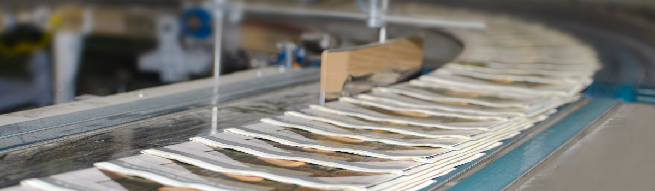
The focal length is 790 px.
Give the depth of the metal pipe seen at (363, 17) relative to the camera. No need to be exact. 106 cm
